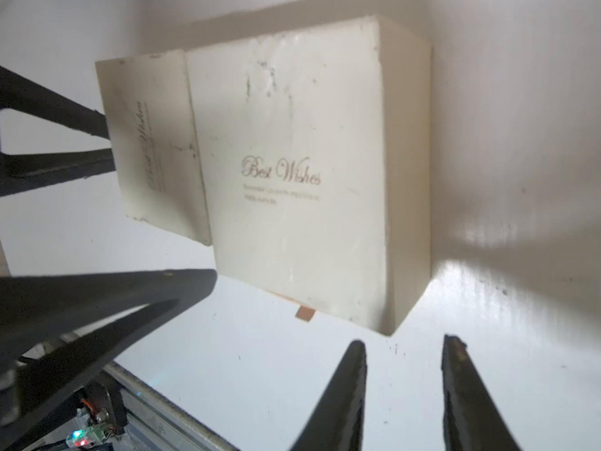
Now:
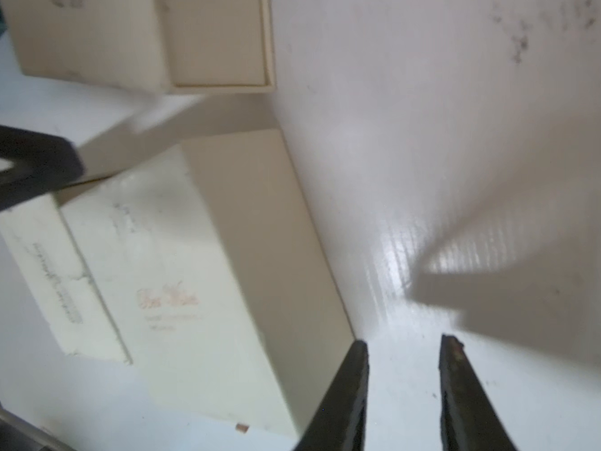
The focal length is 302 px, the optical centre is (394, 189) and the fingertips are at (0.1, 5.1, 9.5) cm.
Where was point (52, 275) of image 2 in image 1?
[147, 138]
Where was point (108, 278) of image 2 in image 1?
[215, 137]
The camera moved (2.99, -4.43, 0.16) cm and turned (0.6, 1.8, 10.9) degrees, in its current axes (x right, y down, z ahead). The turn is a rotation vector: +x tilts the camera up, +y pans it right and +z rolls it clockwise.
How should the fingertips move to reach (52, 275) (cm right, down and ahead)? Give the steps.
Same point in image 1: (147, 138)
Lens distortion: small, but non-square pixels can throw off triangulation
Depth by eye: about 14.2 cm
Right of the camera: about -16.1 cm
Down from the camera: about 3.8 cm
Offset = (right, down, depth) - fingertips = (-16.1, 3.8, 14.2) - (0.1, 5.1, 9.5) = (-16.2, -1.3, 4.7) cm
Between the fingers? no
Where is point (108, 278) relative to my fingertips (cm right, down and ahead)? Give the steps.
Same point in image 1: (215, 137)
Lens distortion: small, but non-square pixels can throw off triangulation
Depth by eye: about 11.7 cm
Right of the camera: about -11.1 cm
Down from the camera: about 3.2 cm
Offset = (right, down, depth) - fingertips = (-11.1, 3.2, 11.7) - (0.1, 5.1, 9.5) = (-11.2, -1.9, 2.2) cm
Between the fingers? no
